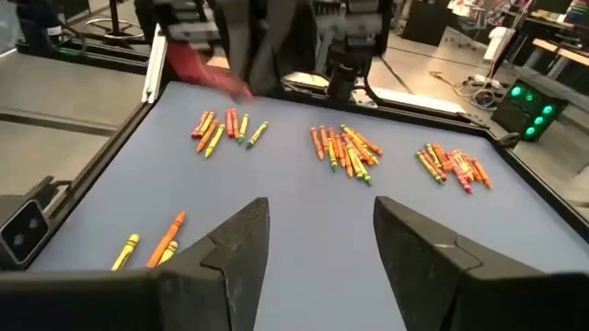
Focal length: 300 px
To reach the yellow-green crayon seen at <260, 130>, does the yellow crayon seen at <133, 239> need to go left or right, judging by the image? -> right
In this view, is the orange crayon seen at <180, 217> located to the left of the fingertips? -> Yes.
Is a 77cm forward movement of the gripper going to overshoot the yellow-green crayon seen at <260, 130> with the fingertips? -> Yes.
Against the yellow-green crayon seen at <260, 130> as a reference, what is the depth of the orange crayon seen at <180, 217> relative to the camera? Answer farther or closer. -> closer
Suppose the gripper extends 30cm forward. Do the fingertips end up beyond the point level with the yellow crayon seen at <133, 239>? -> Yes.
Which way in the image, up or down, should the robot move the yellow-green crayon seen at <260, 130> to put it at the yellow crayon seen at <133, 239>? -> down
As the frame is displayed, does the orange crayon seen at <180, 217> sit down or up from the yellow-green crayon seen at <260, 130>? -> down
